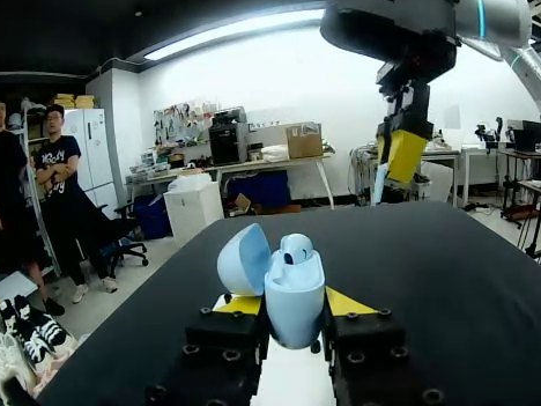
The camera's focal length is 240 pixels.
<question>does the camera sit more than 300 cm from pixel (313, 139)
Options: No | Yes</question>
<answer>No</answer>
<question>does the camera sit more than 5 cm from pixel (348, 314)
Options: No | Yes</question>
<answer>Yes</answer>
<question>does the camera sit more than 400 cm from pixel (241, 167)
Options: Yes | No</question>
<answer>No</answer>
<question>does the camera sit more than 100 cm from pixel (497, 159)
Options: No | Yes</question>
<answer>Yes</answer>
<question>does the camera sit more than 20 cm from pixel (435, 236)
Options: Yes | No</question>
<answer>Yes</answer>
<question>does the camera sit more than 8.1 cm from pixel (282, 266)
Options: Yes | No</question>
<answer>Yes</answer>
